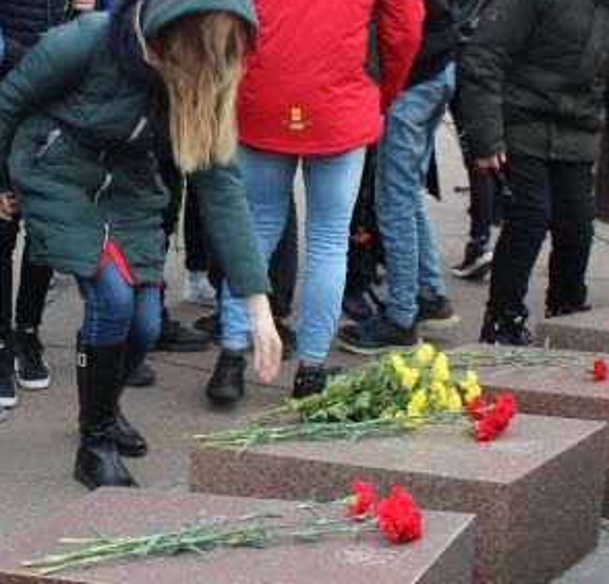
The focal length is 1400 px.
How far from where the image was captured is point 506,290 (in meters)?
5.30

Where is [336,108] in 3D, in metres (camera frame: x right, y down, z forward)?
(0.11, -0.61, 4.63)

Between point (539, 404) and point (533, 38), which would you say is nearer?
point (539, 404)

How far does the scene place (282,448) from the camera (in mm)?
3641

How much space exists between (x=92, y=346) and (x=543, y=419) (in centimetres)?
129

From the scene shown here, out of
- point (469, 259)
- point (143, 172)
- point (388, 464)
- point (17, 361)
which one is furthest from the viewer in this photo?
point (469, 259)

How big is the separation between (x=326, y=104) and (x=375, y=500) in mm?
1755

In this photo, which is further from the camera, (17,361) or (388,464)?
(17,361)

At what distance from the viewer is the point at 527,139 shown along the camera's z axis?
5196mm

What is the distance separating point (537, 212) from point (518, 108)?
1.30ft

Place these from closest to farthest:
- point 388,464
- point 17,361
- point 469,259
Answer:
1. point 388,464
2. point 17,361
3. point 469,259

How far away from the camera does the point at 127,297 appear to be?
4.01m

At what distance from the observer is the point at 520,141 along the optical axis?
5.20 meters

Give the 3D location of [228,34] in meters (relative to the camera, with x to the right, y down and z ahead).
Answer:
(-0.19, -0.65, 3.52)

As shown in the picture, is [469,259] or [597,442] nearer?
[597,442]

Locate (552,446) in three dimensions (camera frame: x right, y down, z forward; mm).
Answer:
(630, 391, 3583)

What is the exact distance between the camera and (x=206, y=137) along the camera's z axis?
11.8 ft

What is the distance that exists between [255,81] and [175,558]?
211cm

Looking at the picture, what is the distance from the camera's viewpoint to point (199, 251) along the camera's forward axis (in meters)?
6.11

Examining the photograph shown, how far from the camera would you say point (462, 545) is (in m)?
3.02

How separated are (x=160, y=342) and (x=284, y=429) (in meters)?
1.95

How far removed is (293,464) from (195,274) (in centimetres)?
279

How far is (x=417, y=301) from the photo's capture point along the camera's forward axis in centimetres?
604
